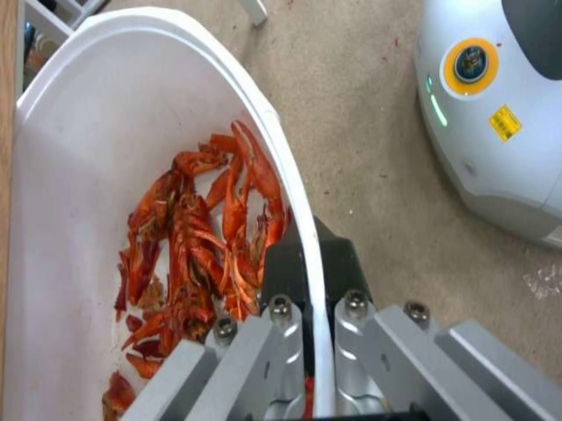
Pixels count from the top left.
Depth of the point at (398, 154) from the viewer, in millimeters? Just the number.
765

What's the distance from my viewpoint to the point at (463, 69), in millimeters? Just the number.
499

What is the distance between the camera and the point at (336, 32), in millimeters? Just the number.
890

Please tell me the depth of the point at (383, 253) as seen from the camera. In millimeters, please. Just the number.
749

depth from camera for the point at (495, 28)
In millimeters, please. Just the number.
488

